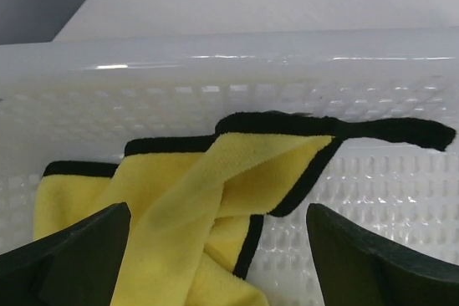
Along the direction of approach, how far does the yellow towel at pixel x=197, y=203 lie ahead of the tips?

around 0.5 inches

can u tell if the yellow towel at pixel x=197, y=203 is left or right of gripper

left

